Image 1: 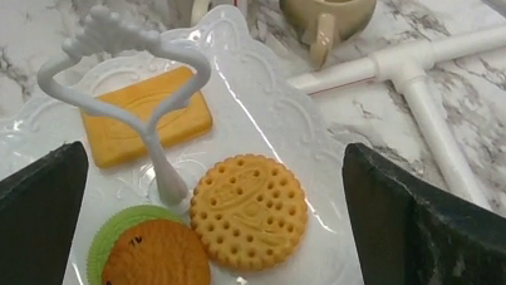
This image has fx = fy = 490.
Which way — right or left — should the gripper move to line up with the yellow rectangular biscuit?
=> Left
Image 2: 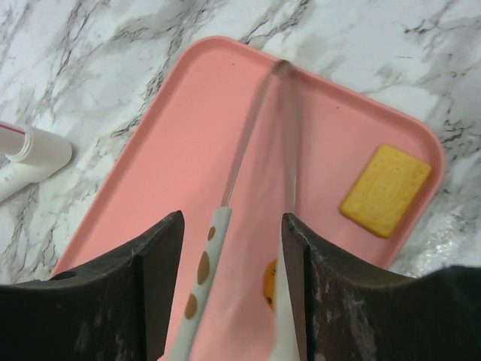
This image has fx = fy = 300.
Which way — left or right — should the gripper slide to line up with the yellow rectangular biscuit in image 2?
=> Right
